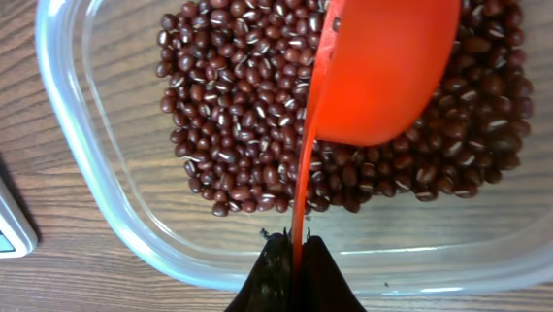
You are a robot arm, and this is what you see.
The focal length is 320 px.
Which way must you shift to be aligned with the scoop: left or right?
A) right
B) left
A

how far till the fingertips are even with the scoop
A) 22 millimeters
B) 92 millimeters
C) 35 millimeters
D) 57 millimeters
A

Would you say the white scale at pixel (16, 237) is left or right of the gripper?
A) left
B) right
A

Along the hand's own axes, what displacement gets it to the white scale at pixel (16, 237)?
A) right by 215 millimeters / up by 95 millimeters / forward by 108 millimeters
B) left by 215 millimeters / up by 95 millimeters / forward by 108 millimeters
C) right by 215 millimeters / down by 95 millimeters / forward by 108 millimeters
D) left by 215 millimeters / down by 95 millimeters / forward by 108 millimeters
D

